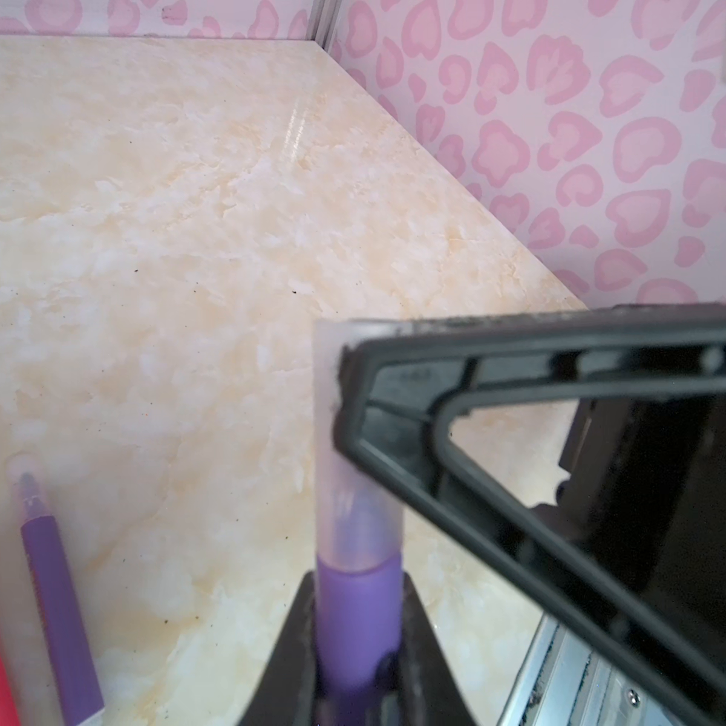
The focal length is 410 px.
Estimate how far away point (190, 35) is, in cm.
57.1
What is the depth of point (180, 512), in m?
0.254
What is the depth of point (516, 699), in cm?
27.2
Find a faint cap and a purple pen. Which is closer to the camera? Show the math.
Faint cap: at (24, 467), depth ≈ 23.1 cm
Purple pen: at (76, 682), depth ≈ 19.1 cm
Comparison: 19.1 < 23.1
Answer: purple pen
